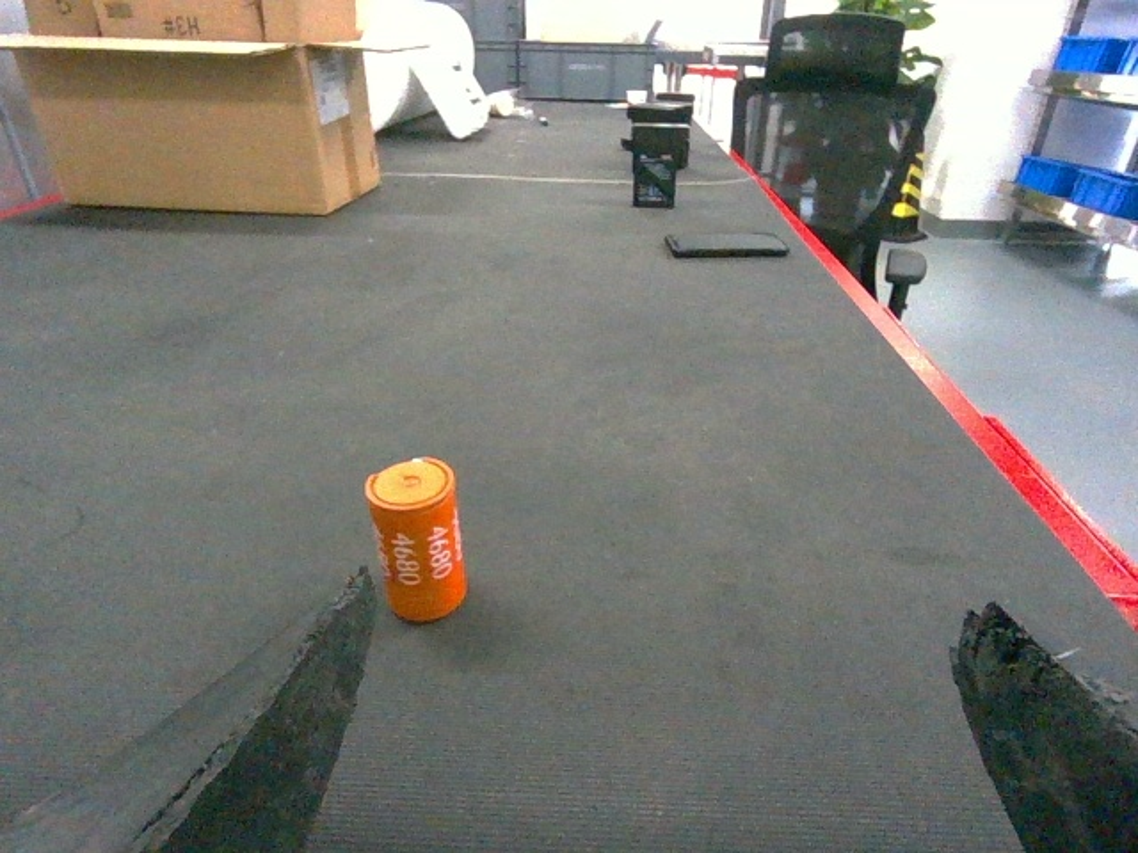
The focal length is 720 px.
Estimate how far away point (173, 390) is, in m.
0.63
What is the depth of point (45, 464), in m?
0.52
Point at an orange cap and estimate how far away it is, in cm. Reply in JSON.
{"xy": [418, 539], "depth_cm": 36.0}
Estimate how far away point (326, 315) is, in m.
0.79
